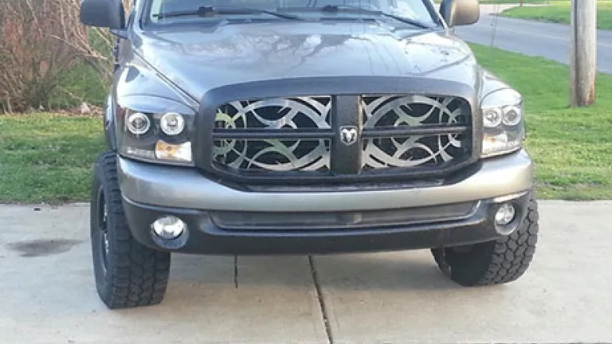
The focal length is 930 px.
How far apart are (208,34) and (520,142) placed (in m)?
1.67

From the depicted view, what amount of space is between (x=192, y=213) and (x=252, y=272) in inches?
53.5

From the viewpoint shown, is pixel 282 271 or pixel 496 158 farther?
pixel 282 271

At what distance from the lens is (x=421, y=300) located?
482 cm

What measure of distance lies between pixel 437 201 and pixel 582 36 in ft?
26.3

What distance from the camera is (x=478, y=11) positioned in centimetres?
572

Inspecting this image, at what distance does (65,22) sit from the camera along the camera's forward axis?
34.3 ft

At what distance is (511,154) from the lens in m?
4.33

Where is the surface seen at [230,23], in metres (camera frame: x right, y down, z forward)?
(-0.41, -0.80, 5.01)

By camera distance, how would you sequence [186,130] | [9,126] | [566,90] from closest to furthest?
[186,130]
[9,126]
[566,90]

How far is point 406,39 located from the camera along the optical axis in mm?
4750

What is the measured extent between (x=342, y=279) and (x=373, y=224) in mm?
1144

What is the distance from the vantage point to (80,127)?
9945 millimetres

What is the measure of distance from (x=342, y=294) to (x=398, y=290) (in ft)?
1.02

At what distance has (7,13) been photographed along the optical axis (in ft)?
34.1

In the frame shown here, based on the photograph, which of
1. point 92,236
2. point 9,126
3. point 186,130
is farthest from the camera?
point 9,126

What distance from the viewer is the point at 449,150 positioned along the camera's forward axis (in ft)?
13.7

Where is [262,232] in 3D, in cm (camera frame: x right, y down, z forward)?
(-19, 26, 399)

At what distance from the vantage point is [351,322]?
4.49m

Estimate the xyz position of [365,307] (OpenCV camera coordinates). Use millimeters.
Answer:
(301, 689, 4701)

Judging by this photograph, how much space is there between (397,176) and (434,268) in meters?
1.40

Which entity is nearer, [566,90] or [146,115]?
[146,115]

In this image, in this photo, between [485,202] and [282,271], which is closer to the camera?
[485,202]
